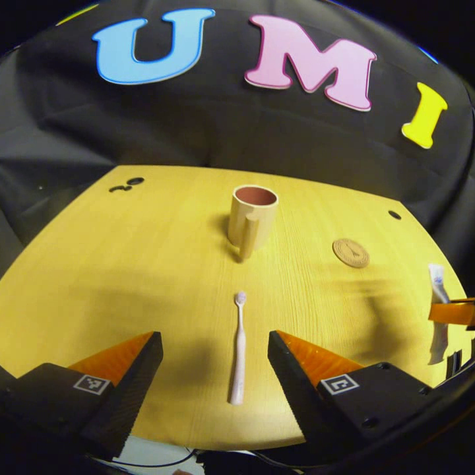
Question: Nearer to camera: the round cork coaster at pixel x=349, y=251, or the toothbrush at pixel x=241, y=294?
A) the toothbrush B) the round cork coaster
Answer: A

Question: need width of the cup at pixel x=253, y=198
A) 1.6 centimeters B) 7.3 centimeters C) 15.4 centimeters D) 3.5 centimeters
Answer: B

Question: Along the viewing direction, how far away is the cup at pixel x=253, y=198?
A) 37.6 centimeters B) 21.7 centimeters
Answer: A

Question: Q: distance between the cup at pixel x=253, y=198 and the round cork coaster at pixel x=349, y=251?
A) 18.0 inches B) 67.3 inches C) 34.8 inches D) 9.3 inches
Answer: D

